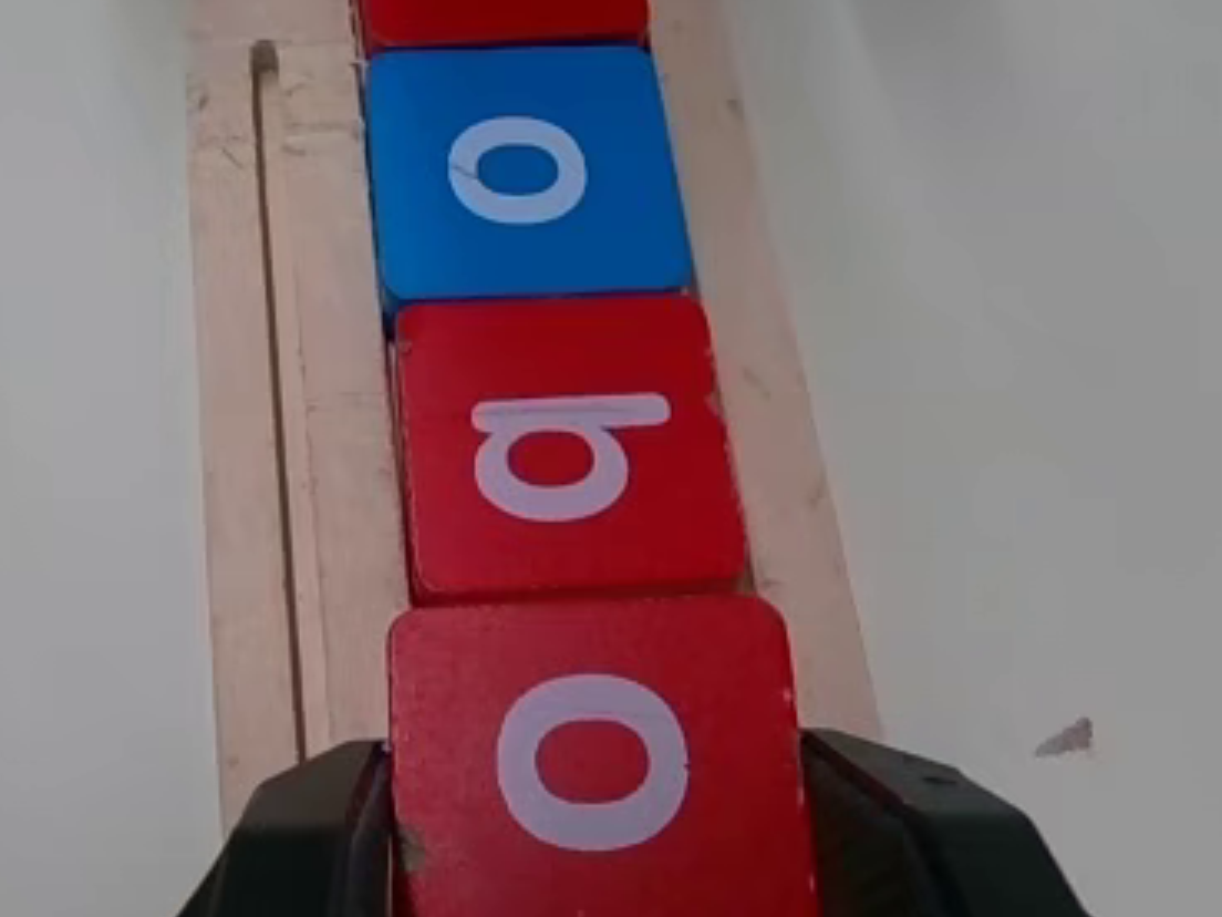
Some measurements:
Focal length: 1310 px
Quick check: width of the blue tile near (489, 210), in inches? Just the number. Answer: 1.2
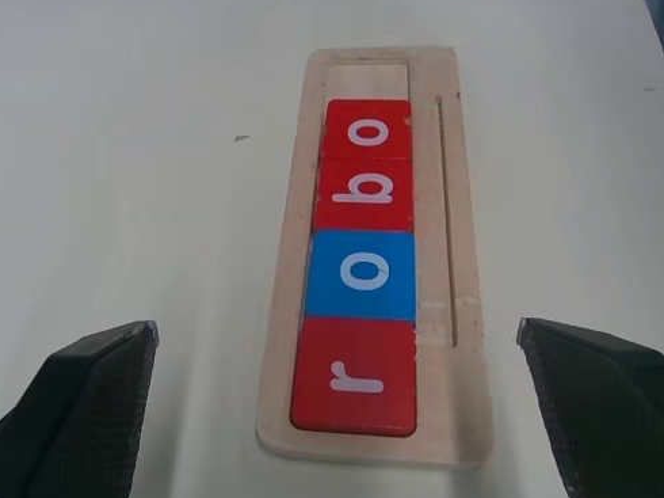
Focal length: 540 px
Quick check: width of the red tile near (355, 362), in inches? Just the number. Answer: 1.2
